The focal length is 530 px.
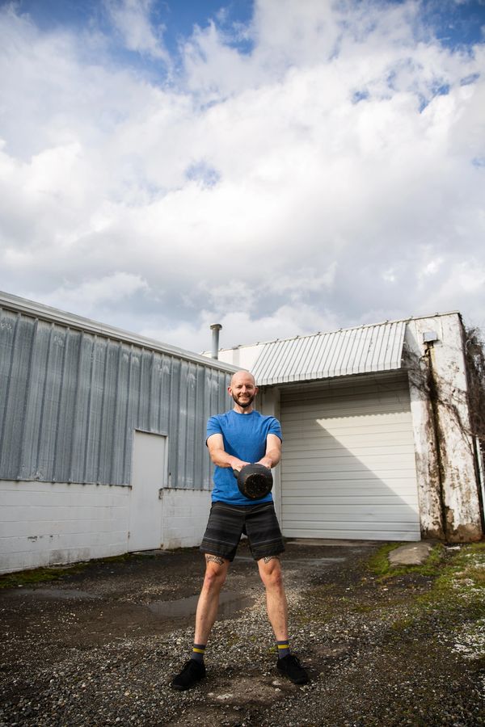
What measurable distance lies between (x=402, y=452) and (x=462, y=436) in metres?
1.46

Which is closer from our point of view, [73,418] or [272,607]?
[272,607]

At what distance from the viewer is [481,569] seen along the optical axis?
21.2ft

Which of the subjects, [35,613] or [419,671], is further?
[35,613]

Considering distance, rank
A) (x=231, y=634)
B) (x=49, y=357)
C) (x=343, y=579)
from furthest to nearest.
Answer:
(x=49, y=357)
(x=343, y=579)
(x=231, y=634)

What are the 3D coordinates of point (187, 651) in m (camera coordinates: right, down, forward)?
(-0.36, 1.90, 3.52)

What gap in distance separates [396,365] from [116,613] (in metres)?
8.07

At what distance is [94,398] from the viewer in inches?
350

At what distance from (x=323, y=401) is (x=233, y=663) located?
1041cm

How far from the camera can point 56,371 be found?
8273 mm

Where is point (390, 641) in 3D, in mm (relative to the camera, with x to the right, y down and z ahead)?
(994, 1866, 3572)

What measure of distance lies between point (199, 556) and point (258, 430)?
668 centimetres

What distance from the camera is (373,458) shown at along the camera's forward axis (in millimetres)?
12453

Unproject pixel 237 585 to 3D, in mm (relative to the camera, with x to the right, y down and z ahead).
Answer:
(-62, 2636, 6332)

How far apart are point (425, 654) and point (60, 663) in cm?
228

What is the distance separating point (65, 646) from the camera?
3.79 m

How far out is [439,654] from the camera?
128 inches

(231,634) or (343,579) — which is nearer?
(231,634)

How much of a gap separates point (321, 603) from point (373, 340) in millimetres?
8057

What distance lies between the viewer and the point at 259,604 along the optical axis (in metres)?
5.09

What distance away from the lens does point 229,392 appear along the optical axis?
367 cm

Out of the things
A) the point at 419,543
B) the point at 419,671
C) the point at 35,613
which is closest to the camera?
the point at 419,671

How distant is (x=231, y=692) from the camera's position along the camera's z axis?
2.77m
